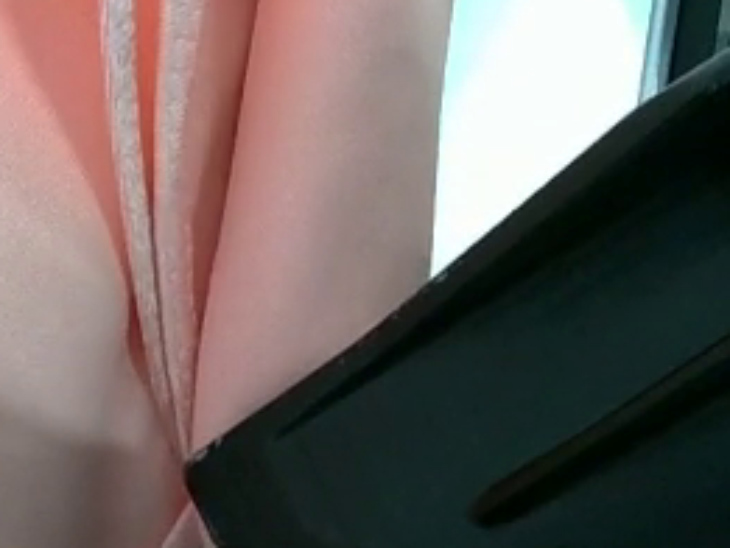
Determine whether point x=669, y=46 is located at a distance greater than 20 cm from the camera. Yes.
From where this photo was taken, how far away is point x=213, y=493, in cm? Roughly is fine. Approx. 13 cm.
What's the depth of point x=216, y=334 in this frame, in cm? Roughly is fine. Approx. 13 cm.
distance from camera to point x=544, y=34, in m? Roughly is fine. Approx. 0.23 m.
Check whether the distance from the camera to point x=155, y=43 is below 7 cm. No.
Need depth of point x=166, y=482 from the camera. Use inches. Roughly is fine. Approx. 5 in.
